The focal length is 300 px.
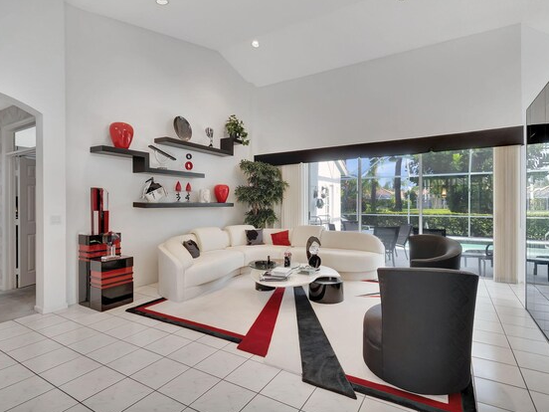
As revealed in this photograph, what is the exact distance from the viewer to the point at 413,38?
5.24 meters

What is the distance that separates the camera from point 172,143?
536 centimetres

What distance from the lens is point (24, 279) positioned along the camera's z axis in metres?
5.09

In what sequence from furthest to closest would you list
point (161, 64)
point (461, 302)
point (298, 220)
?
point (298, 220)
point (161, 64)
point (461, 302)

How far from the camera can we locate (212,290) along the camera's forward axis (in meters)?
4.72

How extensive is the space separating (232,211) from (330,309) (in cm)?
370

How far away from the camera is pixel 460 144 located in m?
5.13

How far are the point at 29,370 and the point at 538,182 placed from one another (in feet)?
16.9

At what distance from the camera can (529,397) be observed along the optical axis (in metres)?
2.05

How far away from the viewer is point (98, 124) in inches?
180

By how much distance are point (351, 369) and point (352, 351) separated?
297mm

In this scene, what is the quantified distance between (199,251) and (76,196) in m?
1.86

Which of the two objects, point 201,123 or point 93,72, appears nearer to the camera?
point 93,72

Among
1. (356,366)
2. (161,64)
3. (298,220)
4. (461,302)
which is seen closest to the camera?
(461,302)

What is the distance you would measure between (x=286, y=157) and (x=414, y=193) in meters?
2.89

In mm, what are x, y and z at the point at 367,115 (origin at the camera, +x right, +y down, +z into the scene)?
(1896, -1825, 6047)

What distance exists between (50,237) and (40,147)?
1.11 m

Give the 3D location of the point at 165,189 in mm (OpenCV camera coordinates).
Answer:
(-1919, -292, 5494)

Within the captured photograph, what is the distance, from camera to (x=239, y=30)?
17.1ft

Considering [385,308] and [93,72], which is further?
[93,72]

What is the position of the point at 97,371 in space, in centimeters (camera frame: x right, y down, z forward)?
(-144, 136, 255)

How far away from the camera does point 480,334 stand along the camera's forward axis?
10.1ft

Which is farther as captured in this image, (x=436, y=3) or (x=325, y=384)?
(x=436, y=3)
